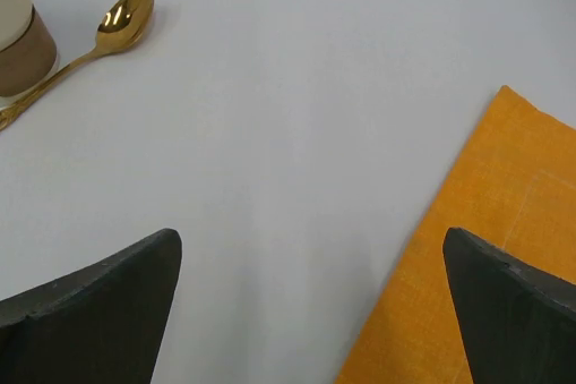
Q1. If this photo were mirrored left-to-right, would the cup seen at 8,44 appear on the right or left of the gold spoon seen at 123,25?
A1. Right

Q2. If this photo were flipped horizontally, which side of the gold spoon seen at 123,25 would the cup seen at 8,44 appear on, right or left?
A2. Right

